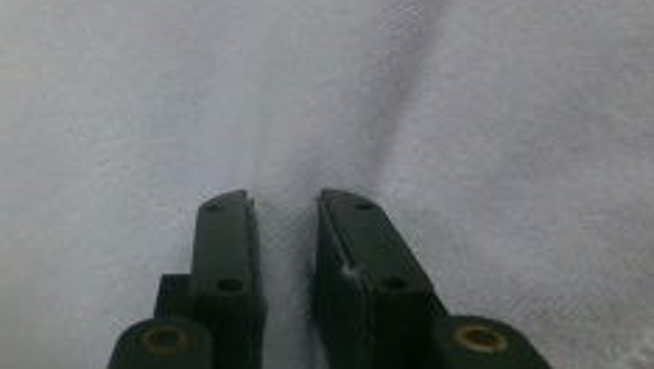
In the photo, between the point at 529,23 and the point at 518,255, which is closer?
the point at 518,255

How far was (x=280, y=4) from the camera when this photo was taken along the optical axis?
143 mm

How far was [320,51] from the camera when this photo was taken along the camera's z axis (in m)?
0.13

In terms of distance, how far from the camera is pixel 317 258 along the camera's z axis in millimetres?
101

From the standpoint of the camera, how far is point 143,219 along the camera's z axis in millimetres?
120

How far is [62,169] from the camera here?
0.432ft

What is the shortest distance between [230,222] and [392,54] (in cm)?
5.8

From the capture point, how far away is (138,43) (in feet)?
0.49

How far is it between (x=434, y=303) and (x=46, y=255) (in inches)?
3.31

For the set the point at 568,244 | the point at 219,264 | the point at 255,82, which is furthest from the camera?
the point at 255,82

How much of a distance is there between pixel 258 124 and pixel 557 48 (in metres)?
0.06

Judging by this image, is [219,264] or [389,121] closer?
[219,264]

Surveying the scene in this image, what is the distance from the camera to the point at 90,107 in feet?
0.46

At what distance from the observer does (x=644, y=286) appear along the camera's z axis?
10.2cm

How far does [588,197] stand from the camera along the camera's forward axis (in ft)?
0.36

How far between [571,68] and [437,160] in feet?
0.11

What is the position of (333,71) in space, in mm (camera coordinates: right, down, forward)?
(1, -23, 126)

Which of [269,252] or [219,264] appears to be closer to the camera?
[219,264]

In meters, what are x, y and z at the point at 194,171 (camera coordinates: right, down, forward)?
(-0.028, -0.003, 0.123)

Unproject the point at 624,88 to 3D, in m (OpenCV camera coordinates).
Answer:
(0.054, -0.018, 0.123)

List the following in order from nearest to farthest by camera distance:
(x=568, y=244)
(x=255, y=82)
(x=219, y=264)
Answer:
(x=219, y=264) → (x=568, y=244) → (x=255, y=82)
